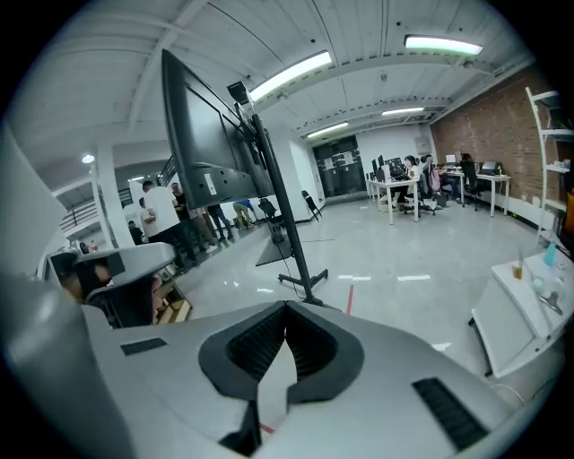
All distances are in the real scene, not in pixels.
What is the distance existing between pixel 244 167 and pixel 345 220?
3.10 m

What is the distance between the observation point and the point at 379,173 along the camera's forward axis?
229.7cm

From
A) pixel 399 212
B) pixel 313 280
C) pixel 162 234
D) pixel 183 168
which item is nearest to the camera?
pixel 183 168

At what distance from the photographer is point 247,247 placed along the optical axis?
3.18 metres

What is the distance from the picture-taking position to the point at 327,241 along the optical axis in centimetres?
235.7

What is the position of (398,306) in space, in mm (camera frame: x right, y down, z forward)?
(879, 569, 813)

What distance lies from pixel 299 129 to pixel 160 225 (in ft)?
14.61

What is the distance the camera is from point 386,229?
6.897ft

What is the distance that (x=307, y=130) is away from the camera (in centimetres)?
363.6

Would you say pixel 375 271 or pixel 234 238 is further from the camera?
pixel 234 238

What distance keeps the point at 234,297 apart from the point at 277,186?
1.44 meters

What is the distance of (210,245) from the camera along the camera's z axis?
2760mm

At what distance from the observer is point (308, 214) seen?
3.94m

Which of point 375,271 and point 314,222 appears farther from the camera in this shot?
point 314,222

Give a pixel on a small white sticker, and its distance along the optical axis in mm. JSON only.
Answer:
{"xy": [207, 186], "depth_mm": 321}

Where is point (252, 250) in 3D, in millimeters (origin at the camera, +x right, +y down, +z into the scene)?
(-772, 376, 2987)

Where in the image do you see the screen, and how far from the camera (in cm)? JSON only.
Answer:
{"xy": [192, 125], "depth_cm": 28.3}

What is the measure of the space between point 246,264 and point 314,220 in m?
2.37

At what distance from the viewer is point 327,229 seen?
2968mm
